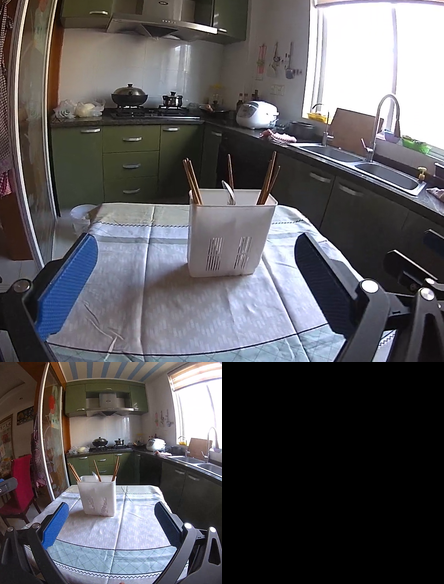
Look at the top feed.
From the double sink @ <373, 163>, how far is the metal spoon @ <230, 192> in cm? Answer in JSON.
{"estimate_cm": 120.4}
Is point <219, 298> or the double sink @ <373, 163> the nearer one? Answer in JSON.
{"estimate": "point <219, 298>"}
Estimate the distance between the camera and the clothed table @ <158, 304>. Give it in cm. Answer in JSON.
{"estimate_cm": 34.8}
